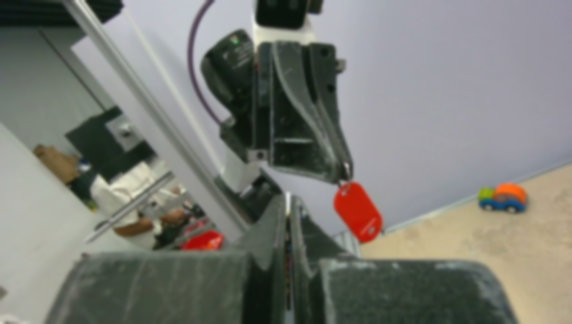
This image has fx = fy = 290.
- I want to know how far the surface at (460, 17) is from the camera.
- Approx. 65.5 cm
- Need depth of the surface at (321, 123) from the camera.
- Approx. 19.4 cm
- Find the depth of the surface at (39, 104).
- Approx. 266.7 cm
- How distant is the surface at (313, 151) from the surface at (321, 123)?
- Approx. 2.1 cm
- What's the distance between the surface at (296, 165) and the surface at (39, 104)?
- Approx. 341.7 cm
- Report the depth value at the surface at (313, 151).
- Approx. 20.3 cm
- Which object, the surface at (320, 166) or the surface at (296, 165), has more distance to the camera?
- The surface at (296, 165)
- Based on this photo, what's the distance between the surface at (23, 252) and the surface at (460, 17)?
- Approx. 283.8 cm
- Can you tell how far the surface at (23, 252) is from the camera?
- Approx. 205.5 cm
